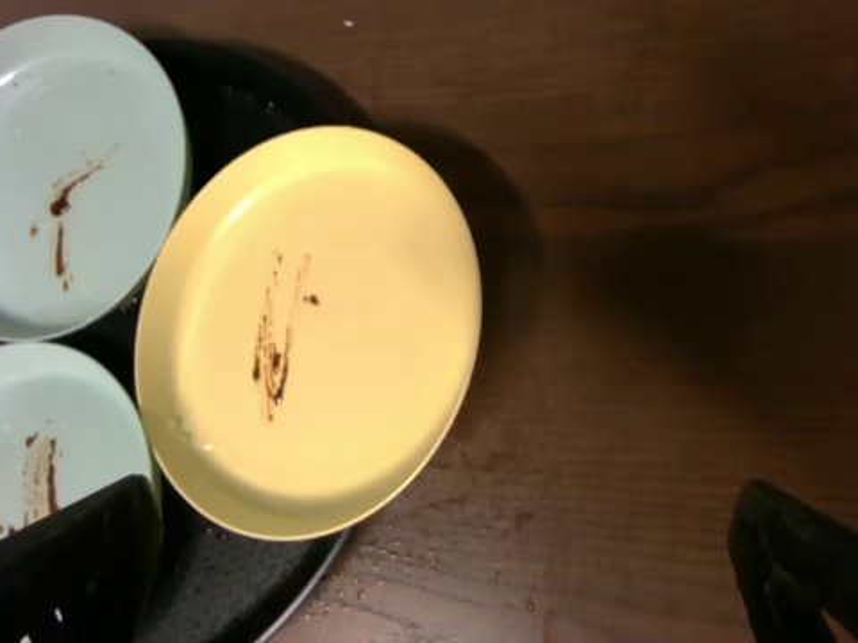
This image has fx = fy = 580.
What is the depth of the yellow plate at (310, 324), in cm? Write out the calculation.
Actual size ~ 18.3 cm
Opposite edges: (214, 521), (401, 147)
Size in the image = sqrt((401 - 214)**2 + (521 - 147)**2) = 418 px
Distance = focal length * actual size / size in the image = 580 * 18.3 / 418 = 25.4 cm
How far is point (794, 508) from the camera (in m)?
0.081
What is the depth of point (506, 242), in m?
0.283
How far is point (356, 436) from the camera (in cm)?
26.3
